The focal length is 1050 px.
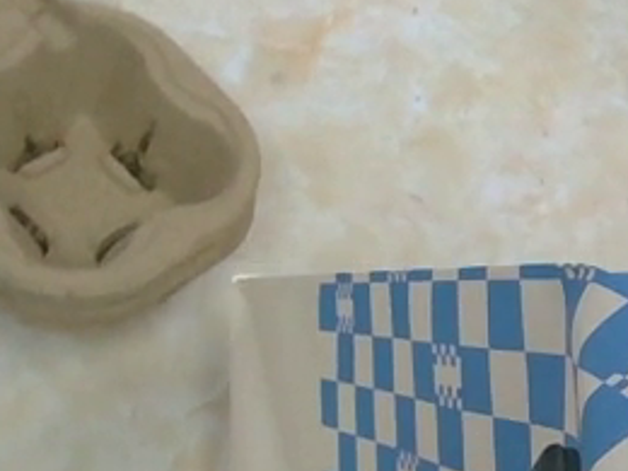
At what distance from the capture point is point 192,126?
0.406 m

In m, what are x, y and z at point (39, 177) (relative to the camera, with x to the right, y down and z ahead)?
(-0.096, -0.020, 0.423)

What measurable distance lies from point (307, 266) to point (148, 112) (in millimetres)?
92

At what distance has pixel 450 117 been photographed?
51.6 centimetres

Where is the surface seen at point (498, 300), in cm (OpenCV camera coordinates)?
(3.0, 1.1, 17.2)

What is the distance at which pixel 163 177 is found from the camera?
1.394ft

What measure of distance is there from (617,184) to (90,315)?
0.272 meters

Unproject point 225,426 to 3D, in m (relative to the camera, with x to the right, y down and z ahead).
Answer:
(-0.032, 0.074, 0.417)

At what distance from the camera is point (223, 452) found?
412mm

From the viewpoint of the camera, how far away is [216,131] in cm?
40.0

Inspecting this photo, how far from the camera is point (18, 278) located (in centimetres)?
35.8

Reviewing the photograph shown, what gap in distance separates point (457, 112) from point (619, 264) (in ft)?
0.356

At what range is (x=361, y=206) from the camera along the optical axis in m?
0.480

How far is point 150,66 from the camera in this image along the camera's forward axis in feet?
1.347

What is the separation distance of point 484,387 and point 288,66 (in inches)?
13.98

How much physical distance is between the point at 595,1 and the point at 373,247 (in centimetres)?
21.6

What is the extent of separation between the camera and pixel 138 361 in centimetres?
42.6

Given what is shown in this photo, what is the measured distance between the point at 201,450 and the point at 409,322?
219 mm
